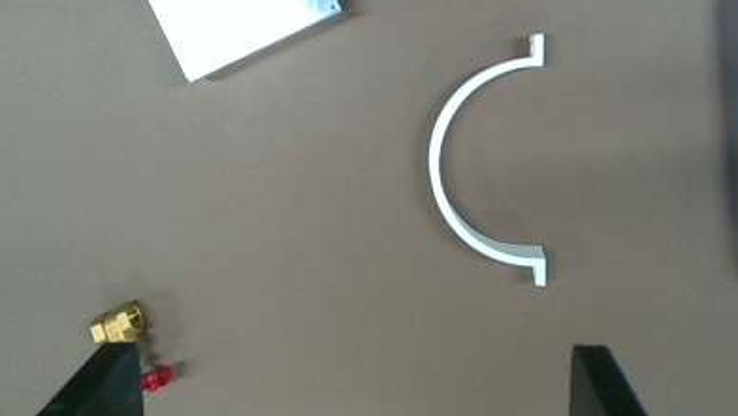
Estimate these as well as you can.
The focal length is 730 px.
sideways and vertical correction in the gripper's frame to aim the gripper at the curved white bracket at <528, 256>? 11.0cm right / 9.1cm down
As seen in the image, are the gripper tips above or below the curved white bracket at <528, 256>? below
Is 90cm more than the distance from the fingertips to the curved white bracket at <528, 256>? yes
